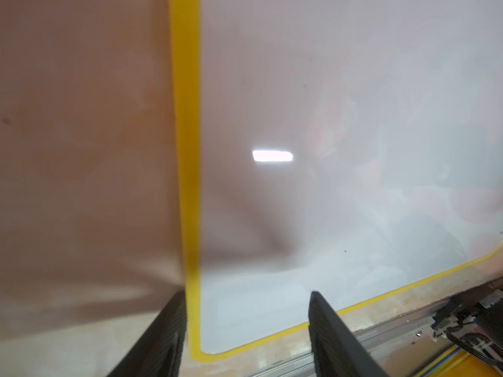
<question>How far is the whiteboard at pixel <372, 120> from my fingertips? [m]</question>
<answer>Around 0.08 m</answer>
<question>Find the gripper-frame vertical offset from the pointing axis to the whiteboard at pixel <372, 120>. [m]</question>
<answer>0.07 m up</answer>
